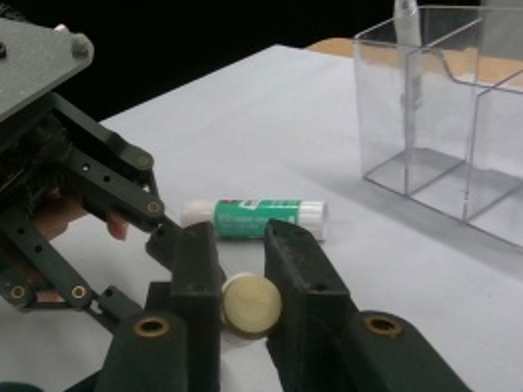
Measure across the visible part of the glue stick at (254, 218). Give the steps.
Real size ≈ 9.7 cm
Endpoints: (181, 217), (325, 220)
Size in pixels = √((325 - 181)² + (220 - 217)²) = 144 px
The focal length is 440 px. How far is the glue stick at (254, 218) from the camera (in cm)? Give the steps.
Depth = focal length × real size / size in pixels = 440 × 9.7 / 144 = 29.6 cm
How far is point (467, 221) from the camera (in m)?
0.251
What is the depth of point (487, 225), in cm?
24.1
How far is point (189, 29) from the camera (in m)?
1.088
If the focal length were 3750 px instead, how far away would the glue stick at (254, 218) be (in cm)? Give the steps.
Depth = focal length × real size / size in pixels = 3750 × 9.7 / 144 = 252.6 cm
